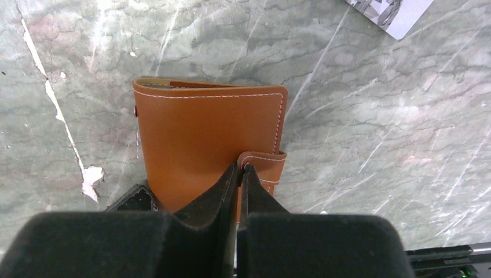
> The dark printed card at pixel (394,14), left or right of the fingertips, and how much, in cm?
Around 7.6 cm to the right.
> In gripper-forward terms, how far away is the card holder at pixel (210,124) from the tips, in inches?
0.3 in ahead.
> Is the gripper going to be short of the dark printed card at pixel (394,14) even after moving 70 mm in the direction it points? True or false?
False.
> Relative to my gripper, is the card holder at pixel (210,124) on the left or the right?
The card holder at pixel (210,124)? left.
